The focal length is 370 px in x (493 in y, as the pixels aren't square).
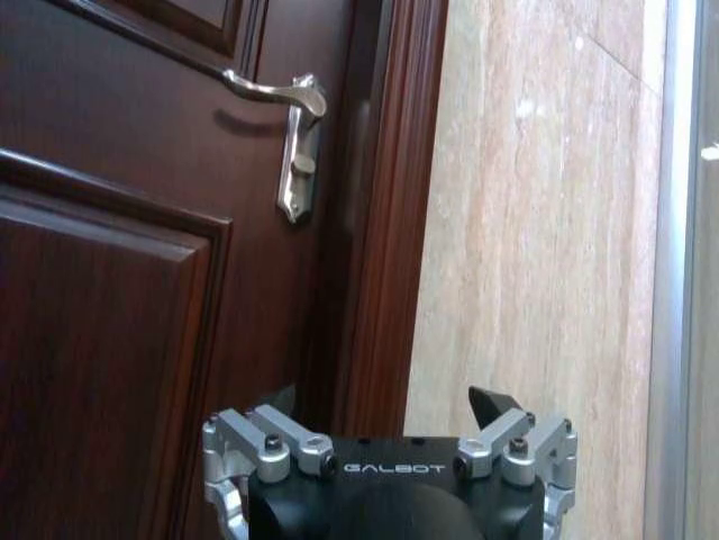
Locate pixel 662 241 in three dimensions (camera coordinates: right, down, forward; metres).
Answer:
(0.510, -0.044, 0.623)

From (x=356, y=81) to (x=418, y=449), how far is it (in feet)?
1.336

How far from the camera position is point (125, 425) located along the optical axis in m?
0.375

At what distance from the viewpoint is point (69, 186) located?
35.8 centimetres

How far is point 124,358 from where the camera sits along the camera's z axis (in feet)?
1.233

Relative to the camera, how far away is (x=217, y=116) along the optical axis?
1.378ft

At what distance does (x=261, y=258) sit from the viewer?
1.429 ft

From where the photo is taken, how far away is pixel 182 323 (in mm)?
399

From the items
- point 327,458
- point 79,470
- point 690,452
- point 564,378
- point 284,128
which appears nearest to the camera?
point 327,458

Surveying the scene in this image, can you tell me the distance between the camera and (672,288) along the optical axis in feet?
1.976

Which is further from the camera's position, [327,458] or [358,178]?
[358,178]

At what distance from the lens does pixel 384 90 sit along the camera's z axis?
404 mm

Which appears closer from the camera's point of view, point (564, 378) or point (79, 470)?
point (79, 470)

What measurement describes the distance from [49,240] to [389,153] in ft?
1.133

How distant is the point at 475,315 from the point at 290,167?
26.5cm

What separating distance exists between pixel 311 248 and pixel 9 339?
0.991ft

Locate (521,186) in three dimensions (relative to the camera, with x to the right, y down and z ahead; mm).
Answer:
(210, -90, 490)

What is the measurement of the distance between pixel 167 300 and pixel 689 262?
778mm

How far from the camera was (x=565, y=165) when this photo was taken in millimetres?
531

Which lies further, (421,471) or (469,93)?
(469,93)

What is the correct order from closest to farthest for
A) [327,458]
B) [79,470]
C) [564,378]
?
1. [327,458]
2. [79,470]
3. [564,378]

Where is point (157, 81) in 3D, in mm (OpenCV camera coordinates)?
(-229, -160, 395)

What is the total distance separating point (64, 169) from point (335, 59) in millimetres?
320
